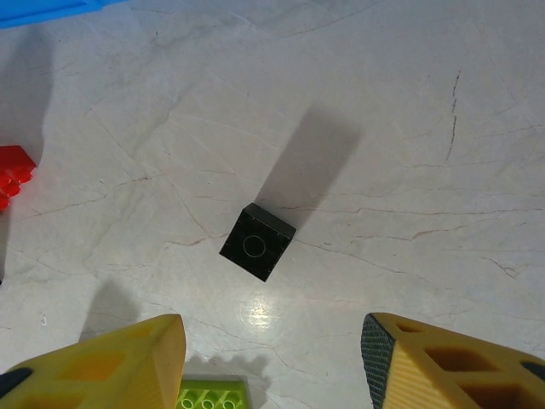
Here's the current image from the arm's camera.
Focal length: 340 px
Input: If the photo were read like a map with north at the top, which of the square black brick at (x=258, y=240) or the lime green lego at (x=197, y=394) would be further south?
A: the square black brick
B: the lime green lego
Output: B
Input: From the camera's perspective, if the gripper moves sideways to knock the lime green lego at (x=197, y=394) aside, is the gripper side closest to the lime green lego at (x=197, y=394) its left or right?
A: right
B: left
Output: B
Input: Using the usual image convention with the origin at the top-left corner, which has a greater row index: the square black brick at (x=258, y=240) or the lime green lego at (x=197, y=394)?
A: the square black brick
B: the lime green lego
Output: B
